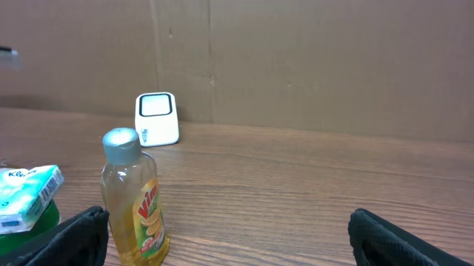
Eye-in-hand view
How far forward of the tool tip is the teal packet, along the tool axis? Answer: ~0.115 meters
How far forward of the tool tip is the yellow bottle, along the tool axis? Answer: ~0.108 meters
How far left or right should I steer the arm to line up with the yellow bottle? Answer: 0.099 meters to the left
